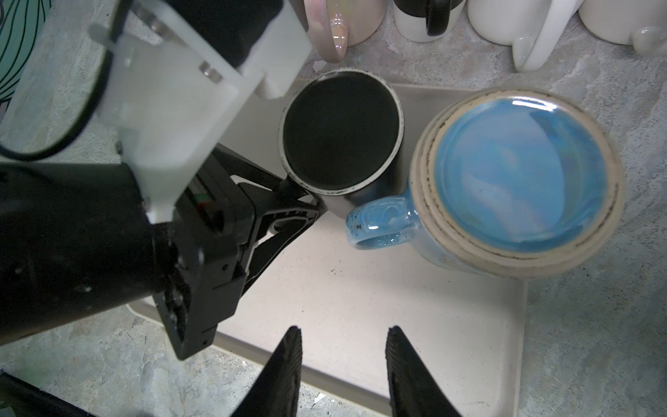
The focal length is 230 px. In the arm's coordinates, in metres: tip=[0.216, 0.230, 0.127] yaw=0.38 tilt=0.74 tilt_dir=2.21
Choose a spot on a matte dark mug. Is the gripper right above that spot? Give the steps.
Matte dark mug: at (341, 123)
Where the gripper would land: (371, 301)
Error right in the picture ≈ -0.007 m
Error up in the picture ≈ 0.109 m
Picture right, in the arm's axes = (cos(yaw), sin(yaw)) = (cos(0.38), sin(0.38)) = (0.929, 0.371)
Picture up, in the arm's axes = (-sin(yaw), cos(yaw)) = (-0.371, 0.929)
Move = error right × picture right + error up × picture up = -0.007 × (0.929, 0.371) + 0.109 × (-0.371, 0.929) = (-0.047, 0.099) m
New position = tip + move = (0.216, 0.230) + (-0.047, 0.099) = (0.169, 0.329) m
Distance to move = √((-0.047)² + 0.099²) = 0.110 m
Lined up (within 0.02 m)? 0.110 ≥ 0.02, so no
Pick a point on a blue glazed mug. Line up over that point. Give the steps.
Blue glazed mug: at (510, 203)
Where the gripper would land: (371, 301)
Error right in the picture ≈ 0.071 m
Error up in the picture ≈ 0.052 m
Picture right, in the arm's axes = (cos(yaw), sin(yaw)) = (cos(0.38), sin(0.38)) = (0.929, 0.371)
Picture up, in the arm's axes = (-sin(yaw), cos(yaw)) = (-0.371, 0.929)
Move = error right × picture right + error up × picture up = 0.071 × (0.929, 0.371) + 0.052 × (-0.371, 0.929) = (0.047, 0.075) m
New position = tip + move = (0.216, 0.230) + (0.047, 0.075) = (0.263, 0.305) m
Distance to move = √(0.047² + 0.075²) = 0.089 m
Lined up to begin with (within 0.02 m)? 0.089 ≥ 0.02, so no
